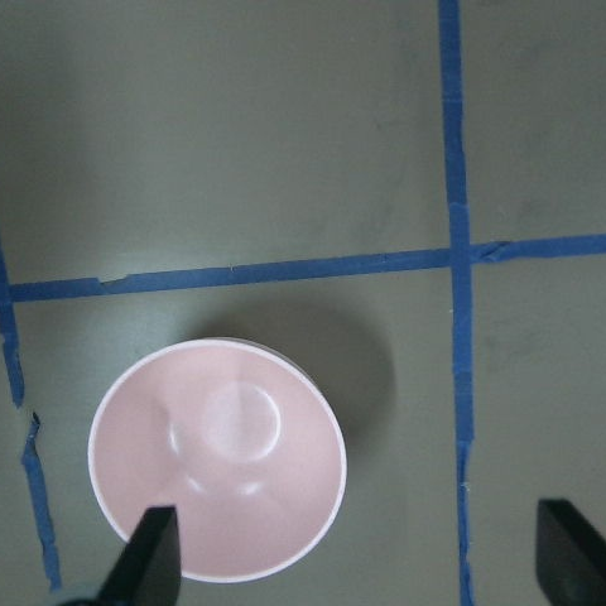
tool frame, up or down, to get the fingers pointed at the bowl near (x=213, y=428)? Down
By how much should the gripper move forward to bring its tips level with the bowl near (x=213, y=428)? 0.153 meters
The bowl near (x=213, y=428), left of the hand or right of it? Left
